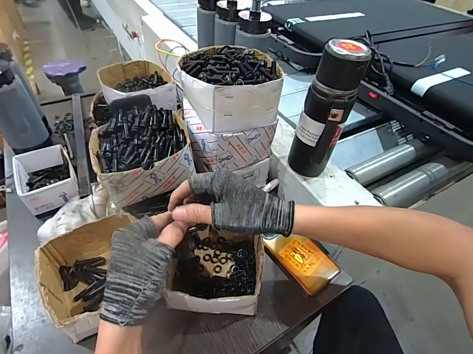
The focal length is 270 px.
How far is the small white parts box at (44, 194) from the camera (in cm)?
52.8
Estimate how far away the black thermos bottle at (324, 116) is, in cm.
45.7
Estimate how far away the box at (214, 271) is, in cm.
41.6
